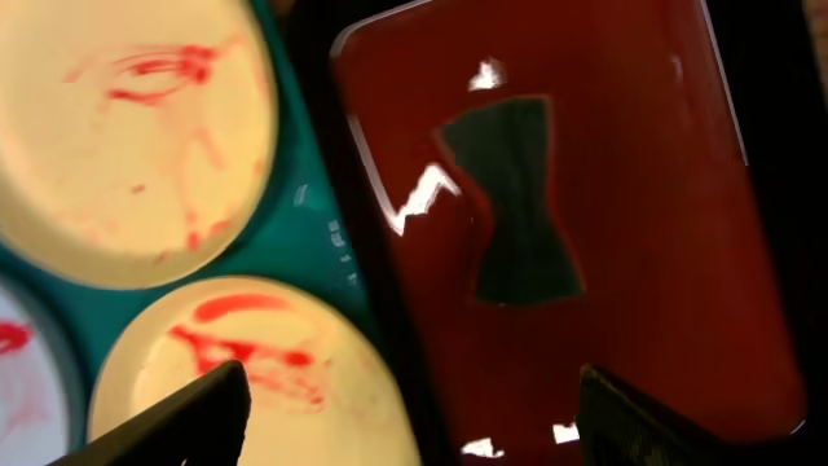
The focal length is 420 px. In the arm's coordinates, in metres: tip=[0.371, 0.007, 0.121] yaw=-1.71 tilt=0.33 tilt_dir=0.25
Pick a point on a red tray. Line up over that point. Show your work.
Red tray: at (648, 194)
Going straight down, the gripper lands at: (441, 269)
Error right in the image ~ 0.097 m
Error up in the image ~ 0.039 m
Image right, in the arm's axes = (cos(yaw), sin(yaw)) = (cos(-1.71), sin(-1.71)) = (-0.139, -0.990)
Image up, in the arm's axes = (-sin(yaw), cos(yaw)) = (0.990, -0.139)
Move = error right * image right + error up * image up = 0.097 * (-0.139, -0.990) + 0.039 * (0.990, -0.139) = (0.025, -0.101) m
Goal = tip + move = (0.371, 0.007) + (0.025, -0.101) = (0.396, -0.094) m
Distance to move = sqrt(0.025**2 + (-0.101)**2) = 0.104 m
Lined up to begin with (within 0.02 m)? 0.104 >= 0.02, so no
